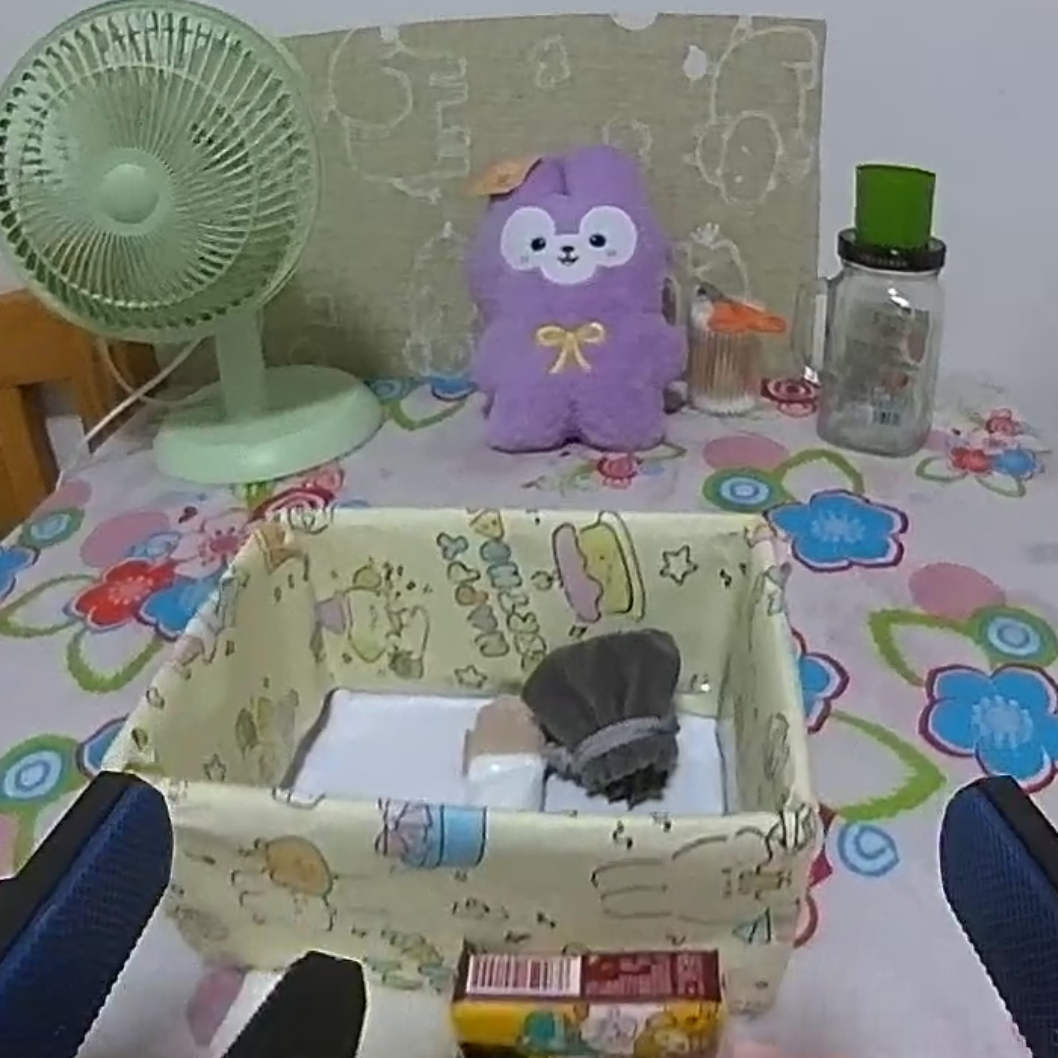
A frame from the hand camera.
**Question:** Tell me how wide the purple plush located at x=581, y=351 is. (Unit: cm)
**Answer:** The purple plush located at x=581, y=351: about 12.4 cm.

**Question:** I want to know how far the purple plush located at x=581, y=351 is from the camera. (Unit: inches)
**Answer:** I'd estimate 23.2 in.

